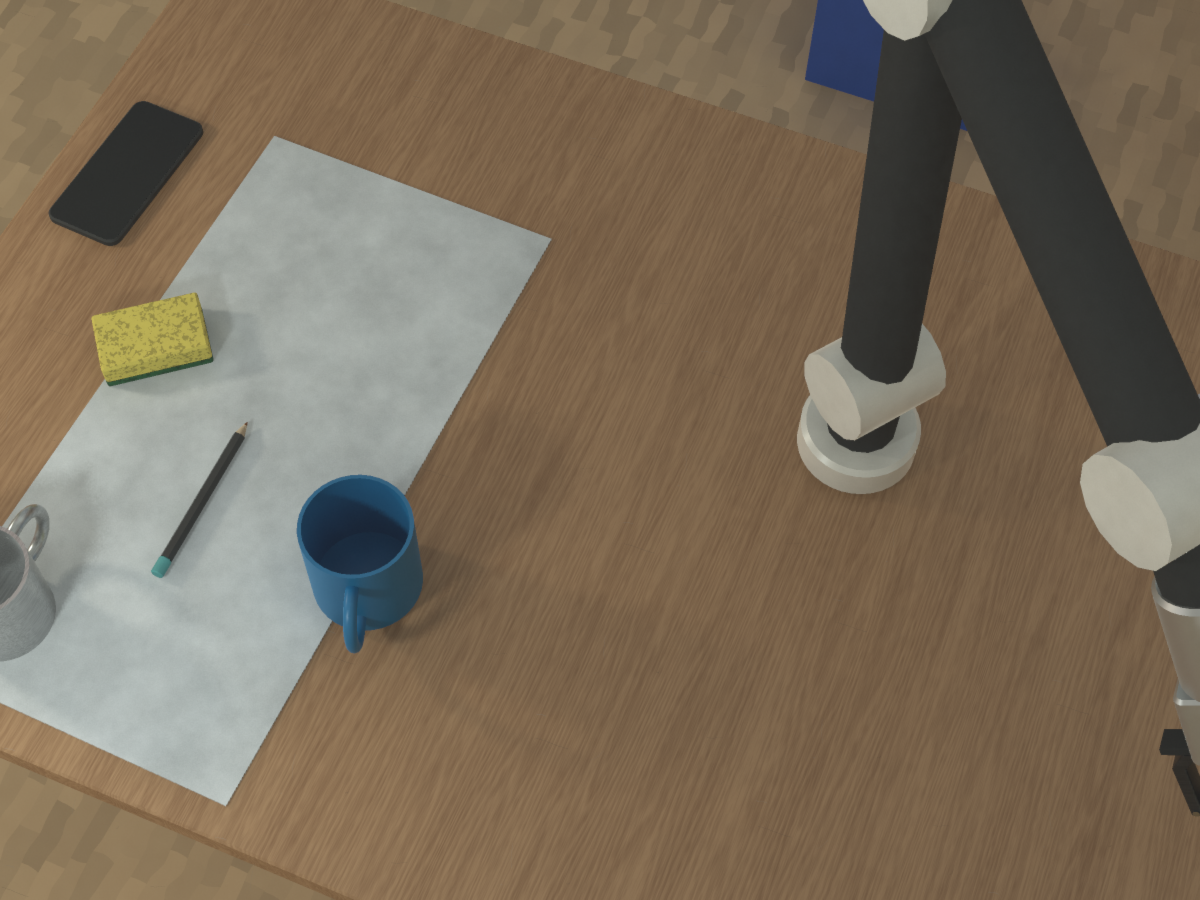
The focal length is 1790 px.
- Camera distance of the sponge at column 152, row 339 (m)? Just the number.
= 1.45
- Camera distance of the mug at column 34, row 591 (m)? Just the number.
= 1.31
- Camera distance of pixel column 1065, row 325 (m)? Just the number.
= 1.00
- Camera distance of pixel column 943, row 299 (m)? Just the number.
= 1.52
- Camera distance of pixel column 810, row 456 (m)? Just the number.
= 1.41
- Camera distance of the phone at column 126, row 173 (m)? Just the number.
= 1.56
